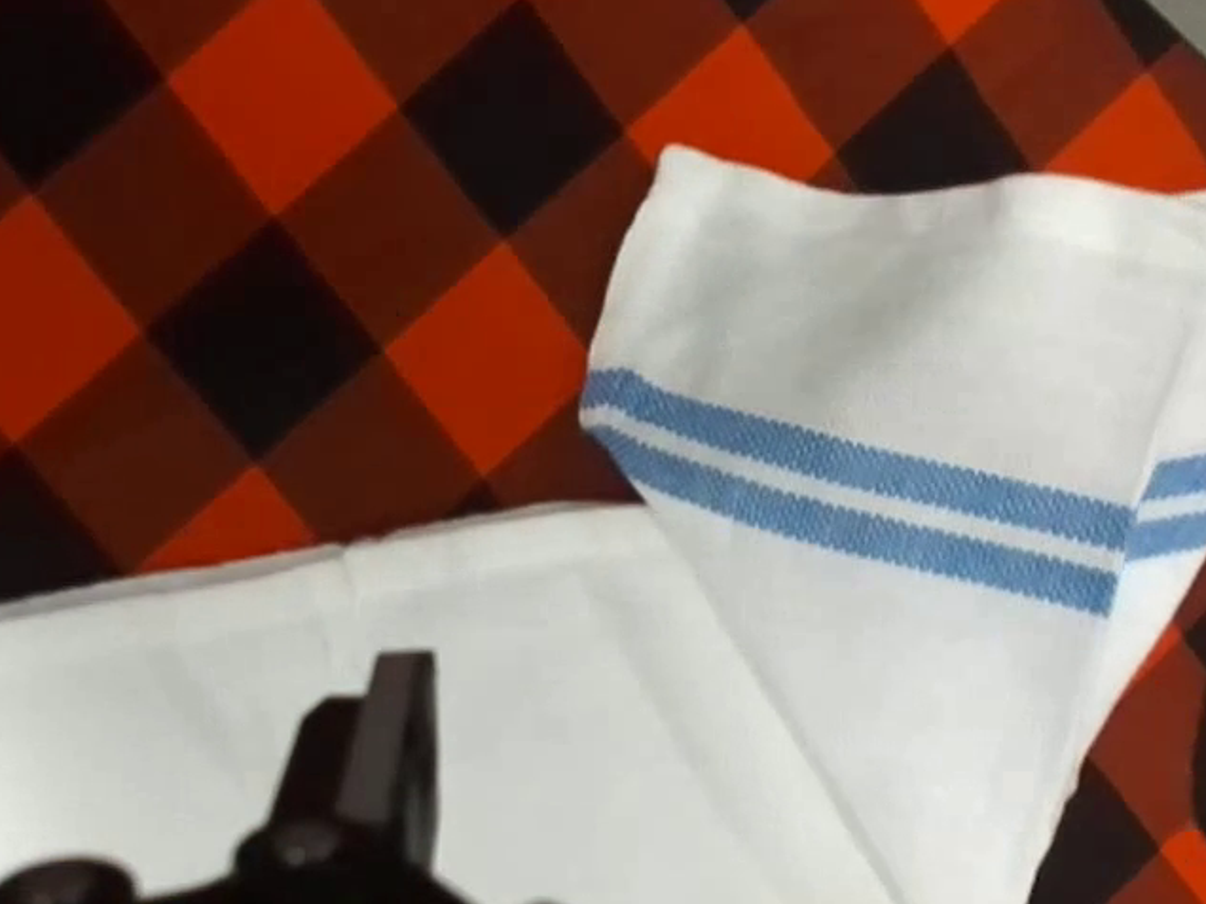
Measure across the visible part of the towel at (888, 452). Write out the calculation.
True span: about 16.9 cm
Endpoints: (608, 304), (1176, 604)
Span in the image = sqrt((1176 - 608)^2 + (604 - 304)^2) = 642 px
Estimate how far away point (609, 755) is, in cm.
34.7
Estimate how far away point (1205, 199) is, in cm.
36.6
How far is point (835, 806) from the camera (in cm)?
34.7
